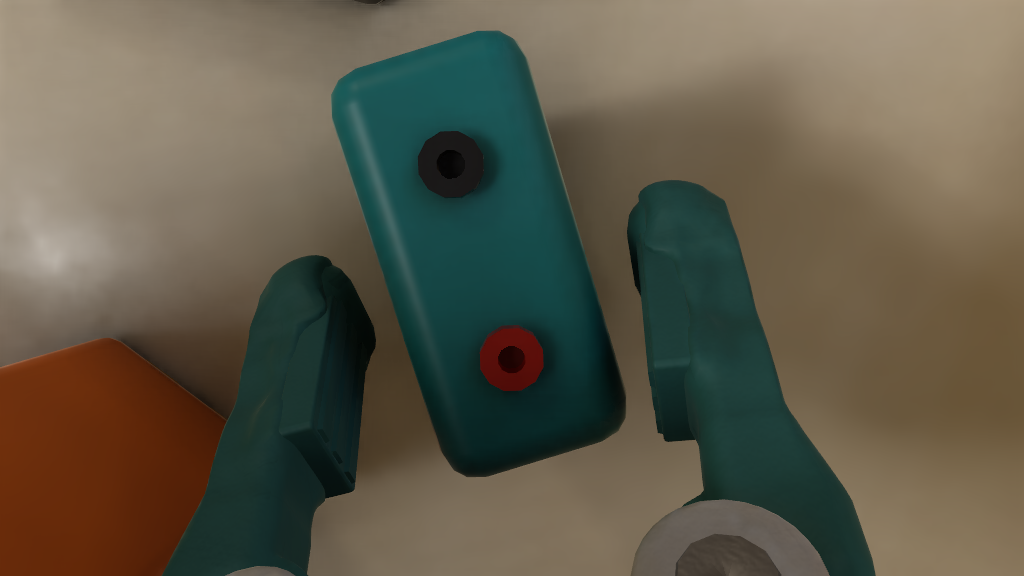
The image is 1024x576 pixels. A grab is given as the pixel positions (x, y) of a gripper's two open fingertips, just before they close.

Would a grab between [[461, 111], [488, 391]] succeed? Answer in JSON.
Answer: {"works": false, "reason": "too_narrow"}

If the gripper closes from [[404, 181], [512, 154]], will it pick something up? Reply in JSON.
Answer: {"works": false, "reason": "too_narrow"}

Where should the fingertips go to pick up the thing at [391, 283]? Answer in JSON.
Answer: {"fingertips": [[348, 296], [622, 210]]}

